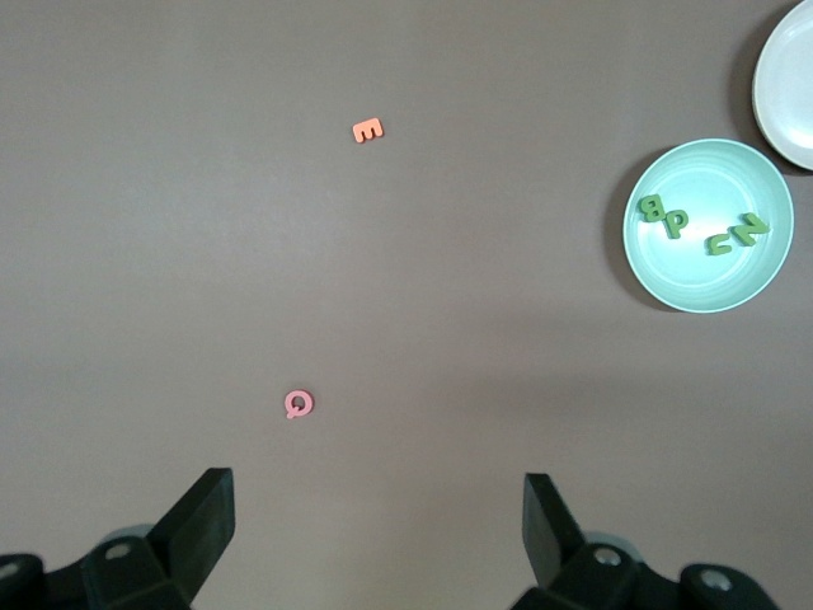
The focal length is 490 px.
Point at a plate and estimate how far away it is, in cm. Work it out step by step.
Pixel: (718, 187)
Edge pixels: (646, 288), (771, 163)
Size in the image = √((771 − 646)² + (288 − 163)²) = 177 px
True size ≈ 19.6 cm
Depth = focal length × true size / size in the image = 490 × 19.6 / 177 = 54.3 cm
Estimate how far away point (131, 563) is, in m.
0.102
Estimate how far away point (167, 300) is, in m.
0.587
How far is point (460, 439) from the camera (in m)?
0.609
